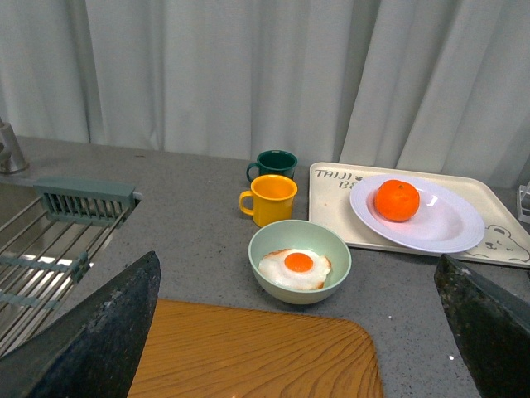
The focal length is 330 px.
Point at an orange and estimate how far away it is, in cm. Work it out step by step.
Pixel: (396, 201)
Edge pixels: (378, 191), (417, 210)
Size in pixels = sqrt((417 - 378)^2 + (210 - 191)^2) = 43 px
True size ≈ 7.2 cm
Distance from the camera = focal length * true size / size in pixels = 330 * 7.2 / 43 = 55.3 cm
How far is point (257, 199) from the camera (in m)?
0.529
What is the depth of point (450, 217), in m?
0.606
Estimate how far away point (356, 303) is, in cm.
44.0
